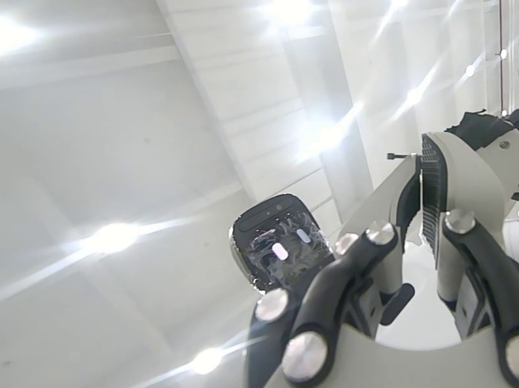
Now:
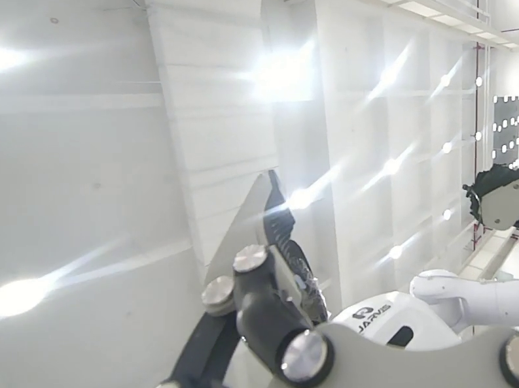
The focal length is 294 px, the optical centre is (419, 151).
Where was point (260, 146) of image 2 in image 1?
[281, 89]
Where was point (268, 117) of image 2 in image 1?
[283, 58]
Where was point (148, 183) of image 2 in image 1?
[189, 135]
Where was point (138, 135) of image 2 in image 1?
[166, 90]
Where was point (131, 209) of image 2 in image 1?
[181, 159]
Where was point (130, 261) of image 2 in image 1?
[194, 203]
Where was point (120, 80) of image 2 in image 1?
[133, 36]
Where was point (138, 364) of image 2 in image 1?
[223, 281]
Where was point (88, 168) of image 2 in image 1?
[132, 126]
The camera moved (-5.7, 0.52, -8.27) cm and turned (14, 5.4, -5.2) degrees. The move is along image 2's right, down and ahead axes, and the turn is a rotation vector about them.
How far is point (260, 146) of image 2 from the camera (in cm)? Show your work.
In image 1: (281, 89)
Lens distortion: small
Corrected for the turn = (281, 89) rotated by (-14, -5.4, 5.2) degrees = (253, 147)
Shift in x = 253 − 260 = -7 px, too small to triangulate
Depth by eye ≈ 473.0 cm
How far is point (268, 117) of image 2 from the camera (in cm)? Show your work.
In image 1: (283, 58)
Lens distortion: small
Corrected for the turn = (283, 58) rotated by (-14, -5.4, 5.2) degrees = (262, 117)
Shift in x = 262 − 268 = -6 px, too small to triangulate
Depth by eye ≈ 479.4 cm
